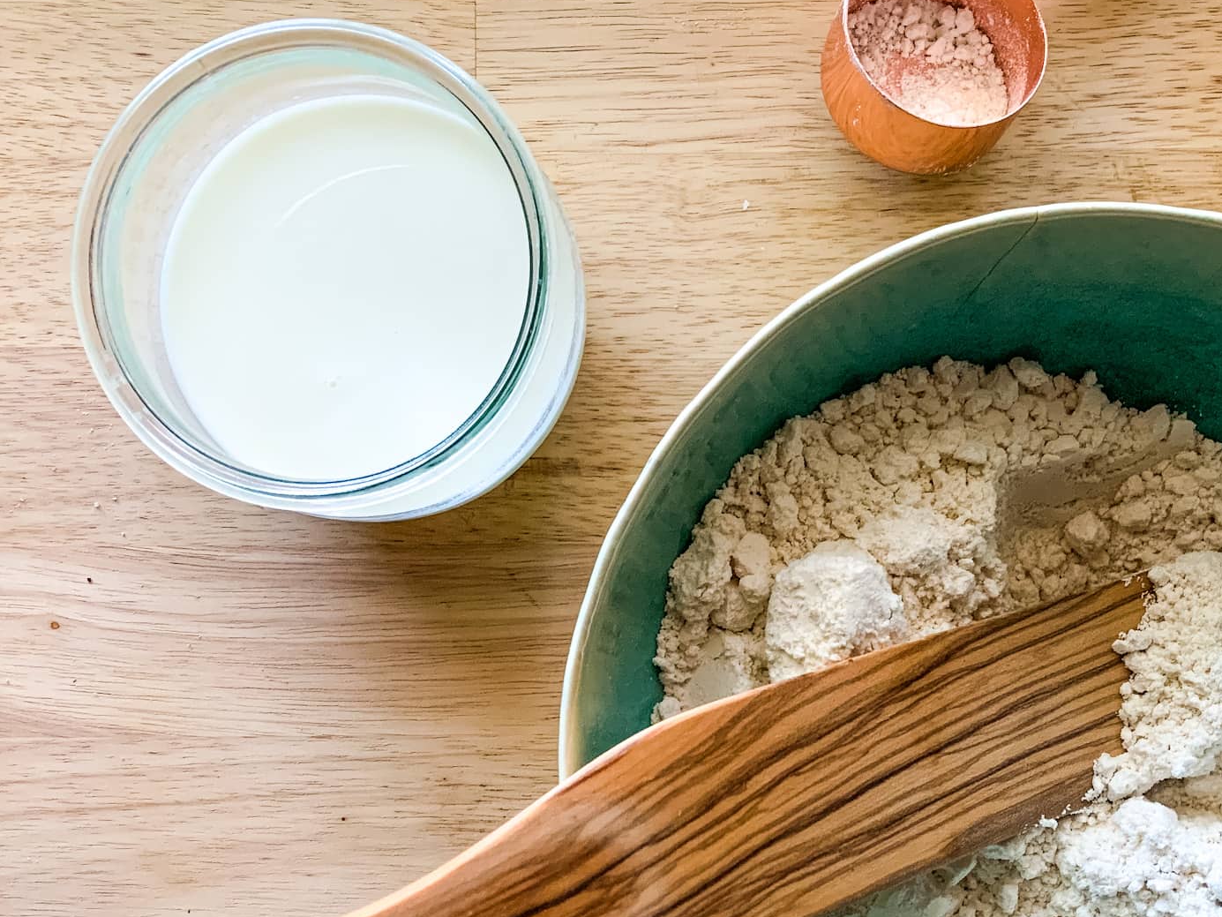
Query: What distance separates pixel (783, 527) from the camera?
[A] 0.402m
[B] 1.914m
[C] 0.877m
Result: A
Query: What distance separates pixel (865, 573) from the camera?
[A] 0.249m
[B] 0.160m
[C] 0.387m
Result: C
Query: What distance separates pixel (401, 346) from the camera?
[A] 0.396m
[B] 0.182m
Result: A
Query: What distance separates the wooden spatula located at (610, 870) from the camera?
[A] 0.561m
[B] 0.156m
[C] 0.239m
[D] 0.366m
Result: D
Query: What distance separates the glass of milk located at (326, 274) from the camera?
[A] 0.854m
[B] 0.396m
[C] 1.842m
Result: B
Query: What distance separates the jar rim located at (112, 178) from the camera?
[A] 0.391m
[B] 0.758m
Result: A
